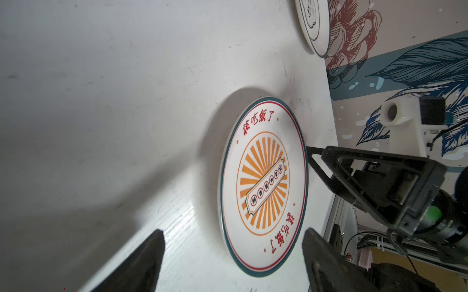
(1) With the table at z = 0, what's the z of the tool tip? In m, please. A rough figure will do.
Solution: 0.05
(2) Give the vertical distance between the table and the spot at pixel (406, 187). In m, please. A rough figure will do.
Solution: 0.12
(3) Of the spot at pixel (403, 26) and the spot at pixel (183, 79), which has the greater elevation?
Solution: spot at pixel (403, 26)
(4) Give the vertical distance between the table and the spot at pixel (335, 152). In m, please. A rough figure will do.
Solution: 0.07
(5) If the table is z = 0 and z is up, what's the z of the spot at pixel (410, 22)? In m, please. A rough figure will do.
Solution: 0.15
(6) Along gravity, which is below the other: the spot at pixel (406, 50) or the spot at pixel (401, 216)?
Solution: spot at pixel (401, 216)
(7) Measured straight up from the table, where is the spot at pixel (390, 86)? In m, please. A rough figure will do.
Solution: 0.11
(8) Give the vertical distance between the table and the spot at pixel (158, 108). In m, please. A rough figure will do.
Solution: 0.00
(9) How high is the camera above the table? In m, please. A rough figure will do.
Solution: 0.11
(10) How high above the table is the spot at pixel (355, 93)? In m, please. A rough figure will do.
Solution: 0.05
